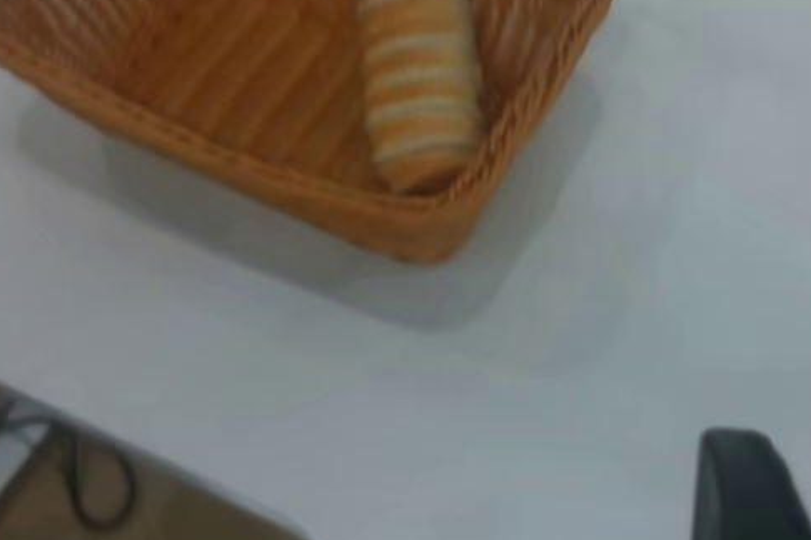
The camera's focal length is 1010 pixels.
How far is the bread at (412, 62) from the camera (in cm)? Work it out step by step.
Real size ≈ 6.1 cm
Edges: (362, 66), (477, 58)
Size in pixels = √((477 - 362)² + (66 - 58)²) = 115 px
Distance from the camera = focal length · real size / size in pixels = 1010 · 6.1 / 115 = 53.6 cm
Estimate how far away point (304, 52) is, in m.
0.606
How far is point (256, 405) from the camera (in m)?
0.488
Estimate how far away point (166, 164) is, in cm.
57.1
